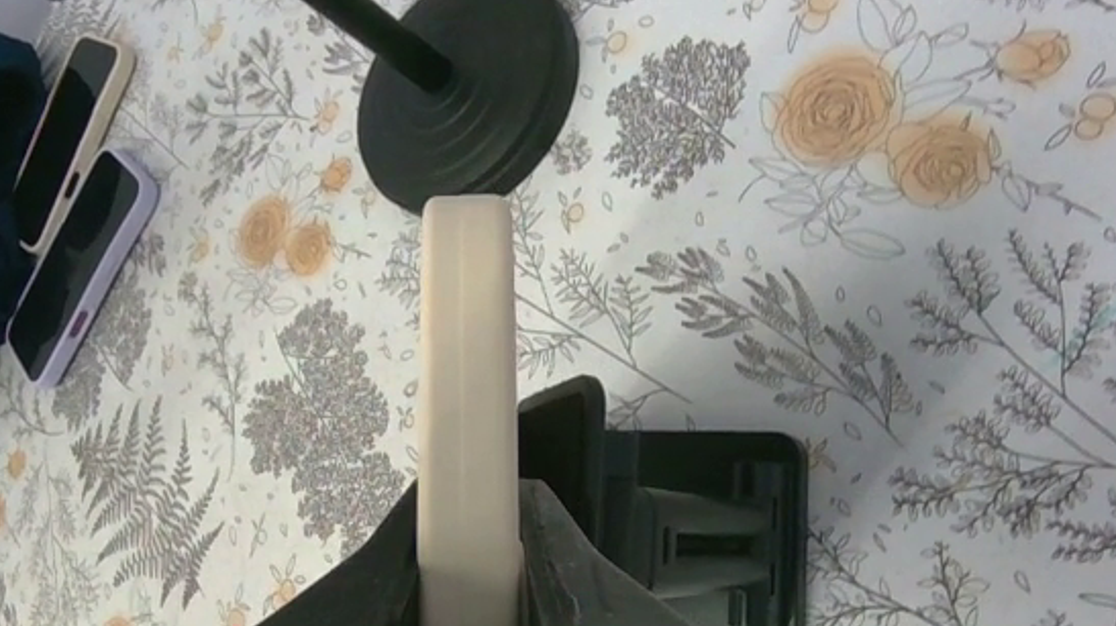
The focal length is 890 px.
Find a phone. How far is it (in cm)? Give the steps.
Location: (113, 204)
Opposite edges: (23, 368), (135, 162)
Apparent size = √((135 - 23)² + (368 - 162)²) = 234 px
True size ≈ 15.0 cm
Distance from the camera = focal length × true size / apparent size = 890 × 15.0 / 234 = 57.1 cm
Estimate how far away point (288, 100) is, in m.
0.47
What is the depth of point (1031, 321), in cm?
24.9
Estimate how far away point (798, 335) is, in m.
0.29
